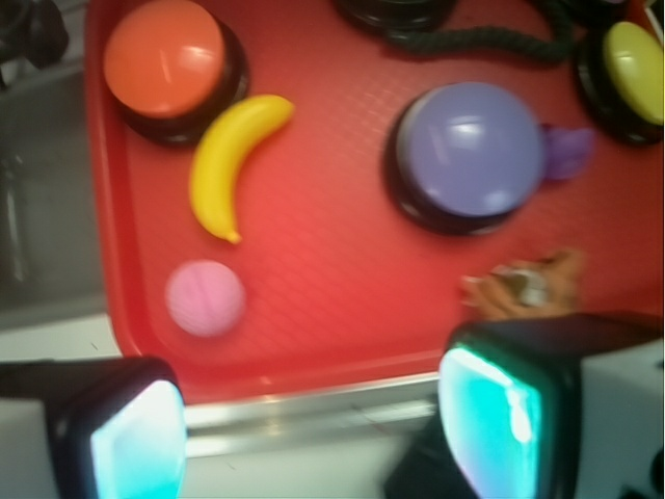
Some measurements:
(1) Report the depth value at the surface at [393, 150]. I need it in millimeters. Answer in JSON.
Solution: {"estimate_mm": 193}
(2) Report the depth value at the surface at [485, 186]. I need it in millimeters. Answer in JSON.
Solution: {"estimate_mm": 172}
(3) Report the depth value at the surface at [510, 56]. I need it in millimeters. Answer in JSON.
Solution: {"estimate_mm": 208}
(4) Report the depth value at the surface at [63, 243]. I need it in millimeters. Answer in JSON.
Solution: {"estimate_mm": 223}
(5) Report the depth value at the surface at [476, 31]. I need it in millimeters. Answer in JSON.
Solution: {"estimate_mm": 203}
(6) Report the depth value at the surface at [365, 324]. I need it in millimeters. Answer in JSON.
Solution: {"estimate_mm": 203}
